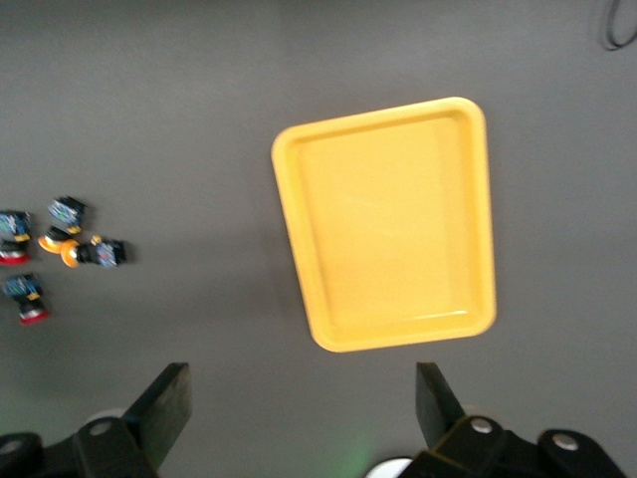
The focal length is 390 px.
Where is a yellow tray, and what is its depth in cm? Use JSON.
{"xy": [383, 189], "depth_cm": 52.8}
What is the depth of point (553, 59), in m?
0.46
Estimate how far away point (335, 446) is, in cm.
68.0
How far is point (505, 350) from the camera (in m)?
0.59
